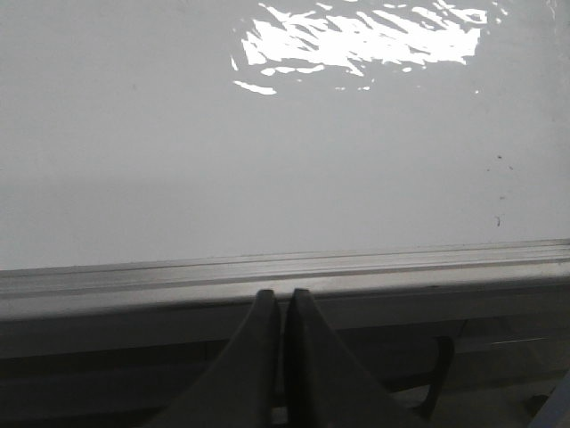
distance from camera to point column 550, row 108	213 mm
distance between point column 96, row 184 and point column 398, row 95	137 mm
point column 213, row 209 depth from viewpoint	183 mm
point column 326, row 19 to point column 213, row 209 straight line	102 mm
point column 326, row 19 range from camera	204 mm
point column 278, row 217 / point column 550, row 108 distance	142 mm
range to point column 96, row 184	178 mm
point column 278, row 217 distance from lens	186 mm
